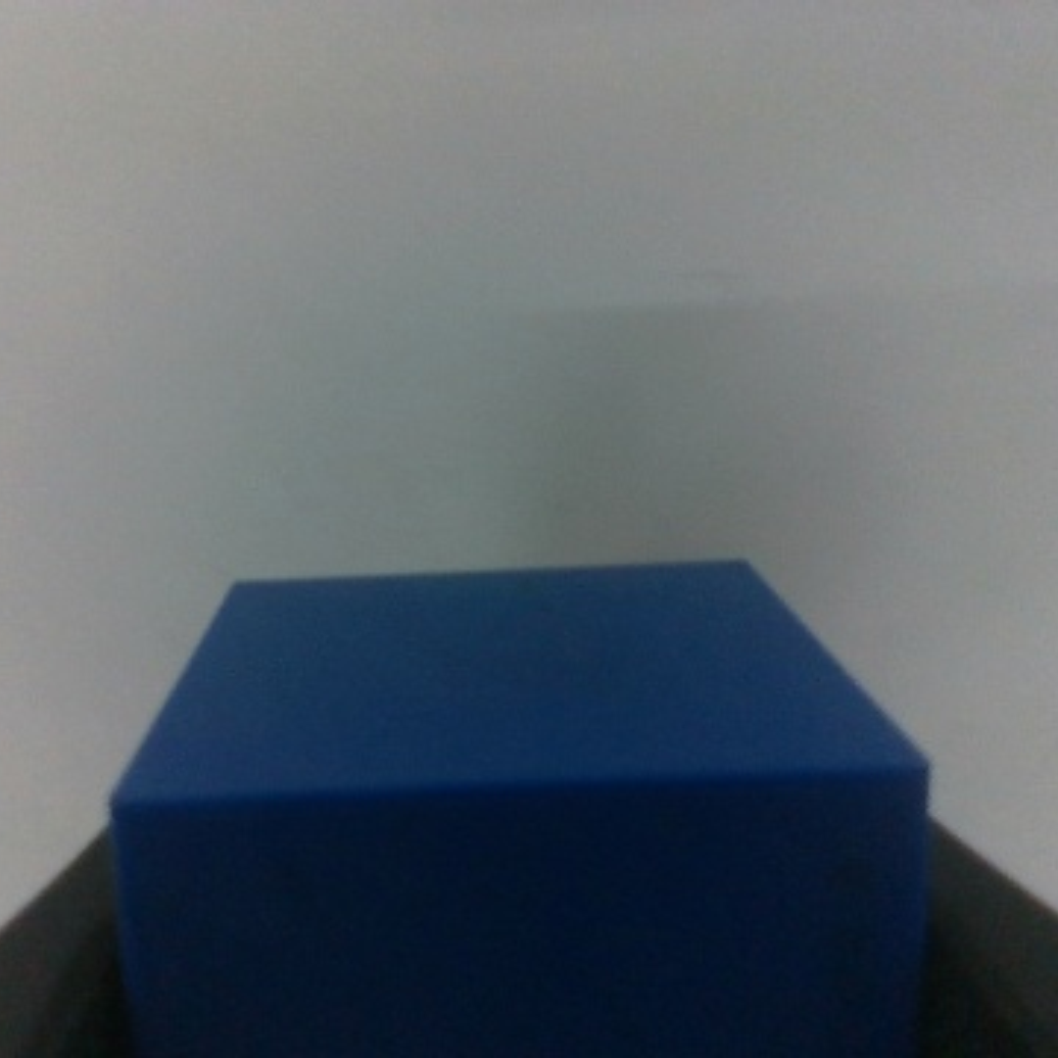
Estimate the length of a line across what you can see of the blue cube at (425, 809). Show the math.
Physical size ~ 6.0 cm
Endpoints: (113, 809), (924, 809)
Size in the image = 924 - 113 = 811 px
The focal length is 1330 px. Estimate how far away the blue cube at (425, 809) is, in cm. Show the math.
Depth = focal length * physical size / size in the image = 1330 * 6.0 / 811 = 9.8 cm
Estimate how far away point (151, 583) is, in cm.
31.1
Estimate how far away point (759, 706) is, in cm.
10.9
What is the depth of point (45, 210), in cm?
31.0
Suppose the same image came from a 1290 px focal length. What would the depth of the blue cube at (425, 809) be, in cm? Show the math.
Depth = focal length * physical size / size in the image = 1290 * 6.0 / 811 = 9.5 cm
